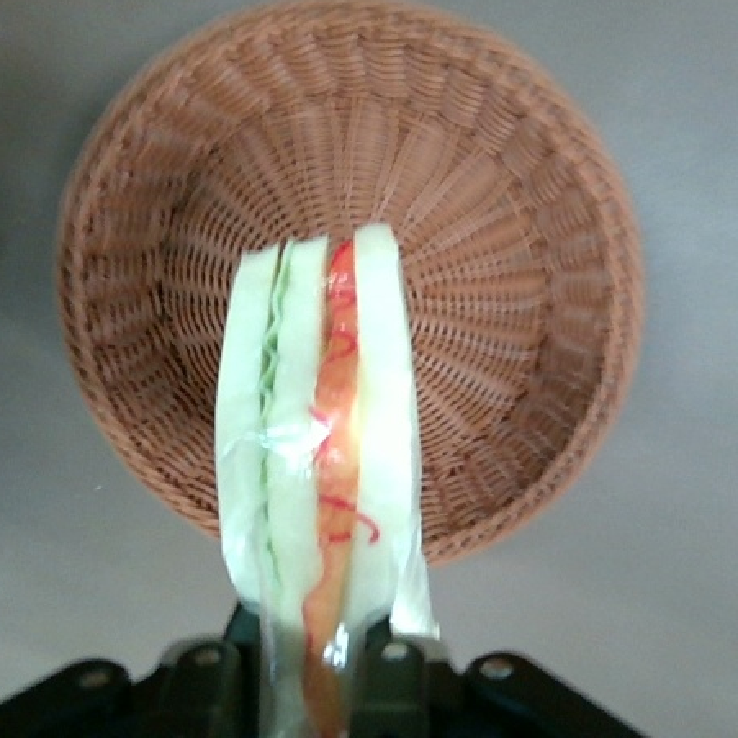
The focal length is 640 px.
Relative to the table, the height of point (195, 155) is 20 mm.
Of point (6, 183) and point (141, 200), point (6, 183) is lower.
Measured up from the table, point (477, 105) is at 37 mm.
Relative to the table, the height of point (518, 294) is 17 mm.
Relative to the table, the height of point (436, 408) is 16 mm.
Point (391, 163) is 15 mm above the table.
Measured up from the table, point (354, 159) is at 15 mm.
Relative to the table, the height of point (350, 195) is 16 mm.
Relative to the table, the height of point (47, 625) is 0 mm.
